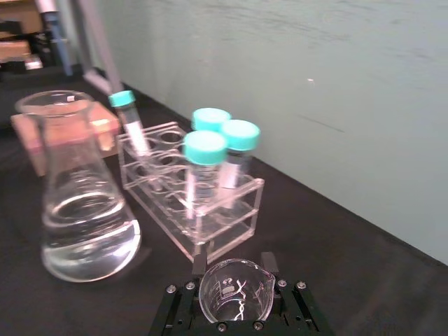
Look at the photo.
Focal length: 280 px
the point at (97, 302) vs the point at (274, 208) nearer camera = the point at (97, 302)
depth at the point at (110, 156) = 389 millimetres
farther from viewpoint the point at (92, 257) vs the point at (369, 182) = the point at (369, 182)
